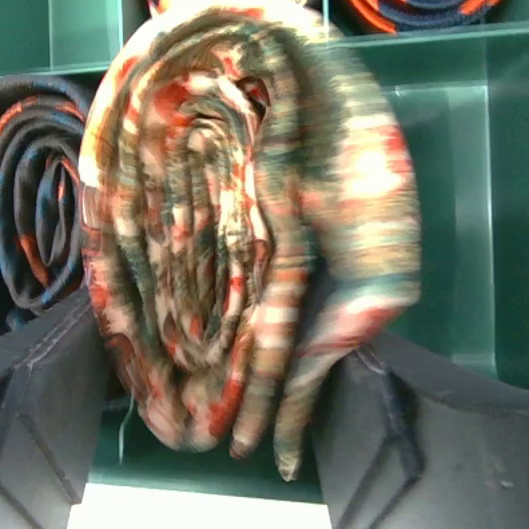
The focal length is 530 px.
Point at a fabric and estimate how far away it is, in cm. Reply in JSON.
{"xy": [245, 154], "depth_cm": 10.5}
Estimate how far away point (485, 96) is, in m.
0.19
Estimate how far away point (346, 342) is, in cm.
9.1
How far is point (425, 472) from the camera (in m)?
0.07
